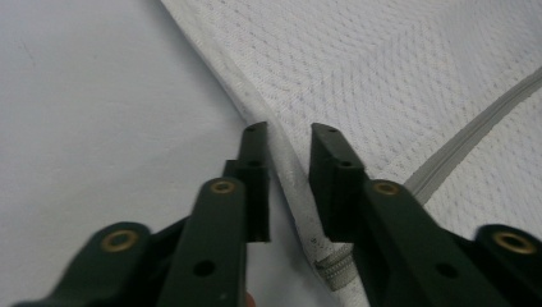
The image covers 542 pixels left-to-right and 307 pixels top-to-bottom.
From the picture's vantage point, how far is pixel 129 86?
109 millimetres

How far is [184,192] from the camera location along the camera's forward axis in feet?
0.340

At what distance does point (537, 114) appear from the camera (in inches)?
6.83

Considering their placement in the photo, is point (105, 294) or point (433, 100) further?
point (433, 100)

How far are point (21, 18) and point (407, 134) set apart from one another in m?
0.174

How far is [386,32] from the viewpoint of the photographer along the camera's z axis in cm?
15.9

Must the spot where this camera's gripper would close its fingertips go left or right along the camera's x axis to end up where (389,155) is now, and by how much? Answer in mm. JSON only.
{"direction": "right", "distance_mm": 50}

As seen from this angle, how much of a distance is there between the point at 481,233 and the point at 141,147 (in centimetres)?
10.7

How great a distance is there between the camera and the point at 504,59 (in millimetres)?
185

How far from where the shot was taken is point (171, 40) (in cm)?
12.0

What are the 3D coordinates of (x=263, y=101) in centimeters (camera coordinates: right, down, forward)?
(-0.3, -2.2, 11.6)

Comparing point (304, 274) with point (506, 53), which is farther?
point (506, 53)

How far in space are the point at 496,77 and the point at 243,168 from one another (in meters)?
0.190

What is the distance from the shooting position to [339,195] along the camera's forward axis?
0.261ft

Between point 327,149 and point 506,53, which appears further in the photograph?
point 506,53

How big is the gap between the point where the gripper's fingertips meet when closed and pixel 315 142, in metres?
0.015

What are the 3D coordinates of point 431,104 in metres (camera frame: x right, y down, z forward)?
(0.090, -0.028, 0.154)

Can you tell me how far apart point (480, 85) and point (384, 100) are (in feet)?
0.247

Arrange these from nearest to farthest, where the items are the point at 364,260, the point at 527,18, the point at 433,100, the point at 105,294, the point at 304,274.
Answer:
the point at 105,294 < the point at 364,260 < the point at 304,274 < the point at 433,100 < the point at 527,18

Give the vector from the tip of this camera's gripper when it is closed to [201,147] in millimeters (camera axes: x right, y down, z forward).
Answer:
(-32, 2, 2)

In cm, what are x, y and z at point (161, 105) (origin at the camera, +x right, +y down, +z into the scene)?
(-4.4, -1.9, 11.0)

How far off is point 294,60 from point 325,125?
0.049 meters

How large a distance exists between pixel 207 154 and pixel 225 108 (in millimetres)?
22

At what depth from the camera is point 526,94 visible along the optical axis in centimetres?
17.7

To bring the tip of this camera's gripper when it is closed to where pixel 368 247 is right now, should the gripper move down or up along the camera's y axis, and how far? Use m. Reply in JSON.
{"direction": "down", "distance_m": 0.029}

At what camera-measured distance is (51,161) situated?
3.69 inches

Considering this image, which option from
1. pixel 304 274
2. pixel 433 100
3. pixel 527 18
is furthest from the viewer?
pixel 527 18
